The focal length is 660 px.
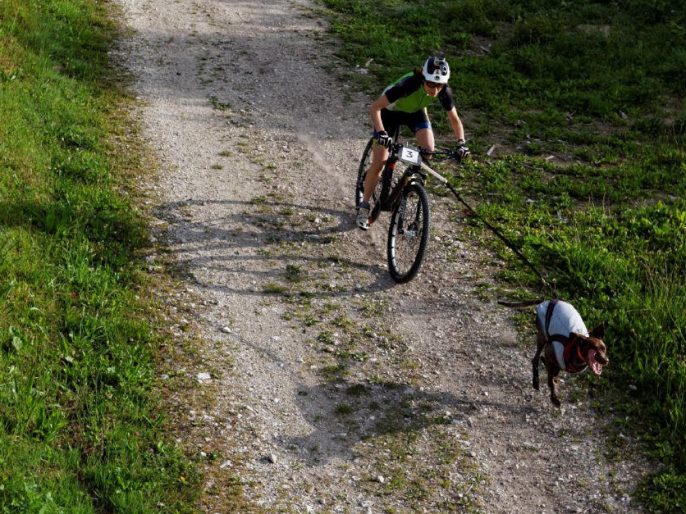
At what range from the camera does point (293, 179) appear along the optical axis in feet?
38.5

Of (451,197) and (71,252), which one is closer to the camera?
(71,252)

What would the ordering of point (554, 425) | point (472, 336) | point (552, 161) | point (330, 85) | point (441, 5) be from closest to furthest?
point (554, 425), point (472, 336), point (552, 161), point (330, 85), point (441, 5)

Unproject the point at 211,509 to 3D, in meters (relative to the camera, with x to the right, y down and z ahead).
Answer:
(-1.14, 2.19, 5.79)

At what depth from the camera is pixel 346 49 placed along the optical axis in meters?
17.6

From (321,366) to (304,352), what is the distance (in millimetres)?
301

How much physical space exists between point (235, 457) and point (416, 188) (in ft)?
14.2

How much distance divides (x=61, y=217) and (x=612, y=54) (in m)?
14.1

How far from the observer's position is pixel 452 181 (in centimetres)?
1200

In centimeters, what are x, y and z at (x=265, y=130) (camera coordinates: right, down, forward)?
(-156, -254, 1339)

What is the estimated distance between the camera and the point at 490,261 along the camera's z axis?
32.1 ft

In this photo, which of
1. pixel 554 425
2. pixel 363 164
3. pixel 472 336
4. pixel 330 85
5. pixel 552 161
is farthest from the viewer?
pixel 330 85

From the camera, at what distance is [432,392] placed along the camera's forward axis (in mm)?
7393

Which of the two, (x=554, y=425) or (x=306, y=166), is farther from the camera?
(x=306, y=166)

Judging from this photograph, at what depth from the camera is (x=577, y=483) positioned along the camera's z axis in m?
6.33

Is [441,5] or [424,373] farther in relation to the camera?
[441,5]

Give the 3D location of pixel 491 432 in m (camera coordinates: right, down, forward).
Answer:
(1.55, 1.83, 6.90)

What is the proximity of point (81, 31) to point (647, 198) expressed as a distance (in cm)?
1301

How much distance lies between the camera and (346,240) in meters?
10.1

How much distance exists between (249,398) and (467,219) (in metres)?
5.37

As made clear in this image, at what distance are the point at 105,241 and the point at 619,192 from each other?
853 centimetres

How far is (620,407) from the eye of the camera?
23.5 feet

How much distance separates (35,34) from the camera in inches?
544
